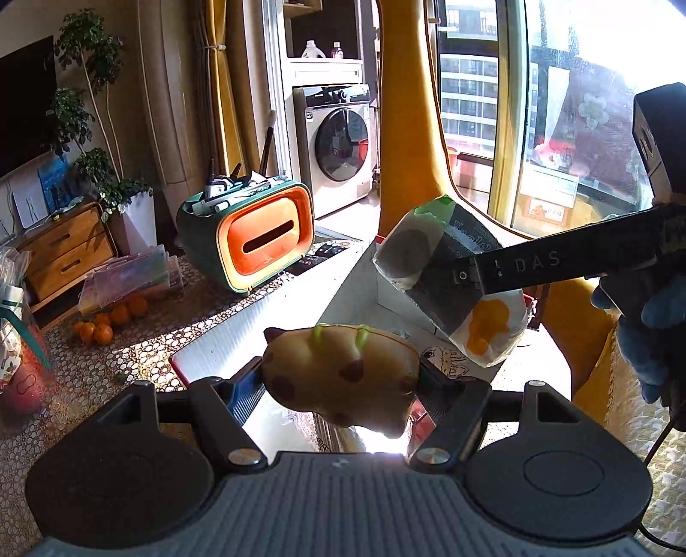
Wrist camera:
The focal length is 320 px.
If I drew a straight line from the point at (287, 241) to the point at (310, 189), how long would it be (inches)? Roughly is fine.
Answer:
56 in.
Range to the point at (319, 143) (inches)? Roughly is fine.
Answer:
69 in.
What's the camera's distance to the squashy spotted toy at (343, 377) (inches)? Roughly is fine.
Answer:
5 in.
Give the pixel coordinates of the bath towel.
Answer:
Not in this picture.
